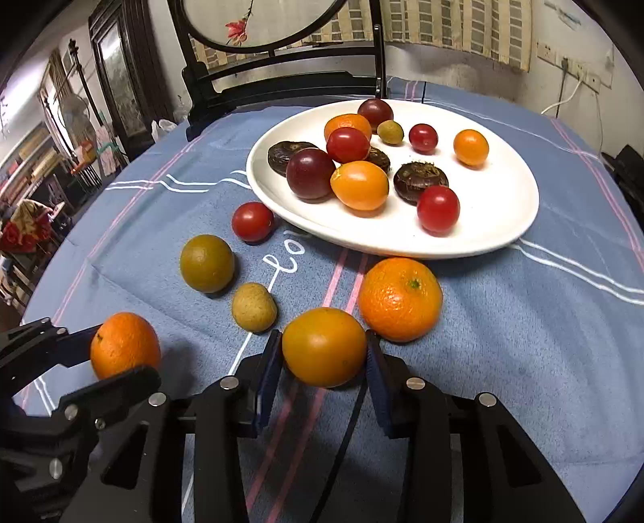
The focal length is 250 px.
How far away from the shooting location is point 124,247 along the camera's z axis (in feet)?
0.67

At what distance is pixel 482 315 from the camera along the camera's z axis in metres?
0.12

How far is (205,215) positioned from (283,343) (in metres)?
0.15

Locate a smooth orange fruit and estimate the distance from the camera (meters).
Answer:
[324,346], 0.098 meters

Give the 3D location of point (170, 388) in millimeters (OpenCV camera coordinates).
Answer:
(-95, 71, 121)

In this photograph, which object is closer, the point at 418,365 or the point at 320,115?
the point at 418,365

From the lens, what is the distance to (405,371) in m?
0.09

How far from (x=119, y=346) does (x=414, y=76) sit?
1.13 meters

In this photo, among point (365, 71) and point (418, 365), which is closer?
point (418, 365)

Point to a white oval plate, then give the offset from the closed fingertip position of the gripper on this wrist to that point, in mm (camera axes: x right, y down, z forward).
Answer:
(499, 209), offset (140, -88, 28)

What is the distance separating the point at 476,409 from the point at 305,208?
6.43 inches

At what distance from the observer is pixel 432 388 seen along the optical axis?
0.240 feet

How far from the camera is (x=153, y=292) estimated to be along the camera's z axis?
0.17m

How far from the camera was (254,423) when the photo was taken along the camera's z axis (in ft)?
0.21

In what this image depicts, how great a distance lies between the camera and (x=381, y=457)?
0.09m

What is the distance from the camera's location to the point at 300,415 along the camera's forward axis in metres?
0.11

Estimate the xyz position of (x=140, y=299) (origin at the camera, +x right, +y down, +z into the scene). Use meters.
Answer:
(-0.150, 0.021, 0.163)

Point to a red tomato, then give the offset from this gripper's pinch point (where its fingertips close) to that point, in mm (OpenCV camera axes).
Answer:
(252, 221), offset (-50, -73, 36)

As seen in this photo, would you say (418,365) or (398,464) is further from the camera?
(418,365)

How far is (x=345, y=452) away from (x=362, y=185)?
0.501ft

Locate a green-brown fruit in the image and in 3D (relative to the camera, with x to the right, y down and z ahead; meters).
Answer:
(206,264), at (-0.070, -0.006, 0.138)

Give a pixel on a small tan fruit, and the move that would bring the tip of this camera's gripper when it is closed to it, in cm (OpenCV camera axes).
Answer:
[254,307], offset (-3.7, -1.9, -0.3)

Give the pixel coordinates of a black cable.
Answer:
(344, 443)
